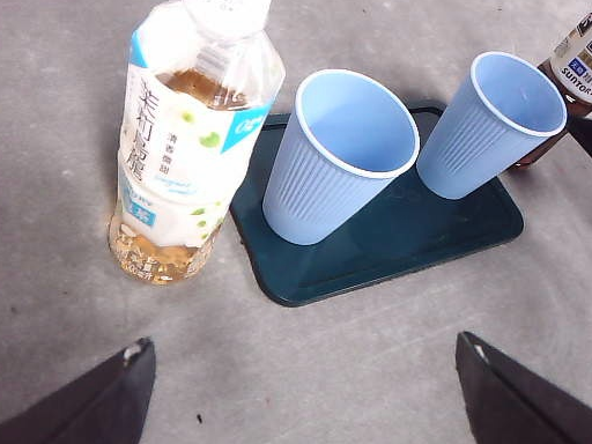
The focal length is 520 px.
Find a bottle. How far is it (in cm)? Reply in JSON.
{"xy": [207, 73], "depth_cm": 20.3}
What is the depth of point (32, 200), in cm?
33.1
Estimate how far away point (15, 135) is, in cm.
34.8
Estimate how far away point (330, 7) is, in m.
0.547
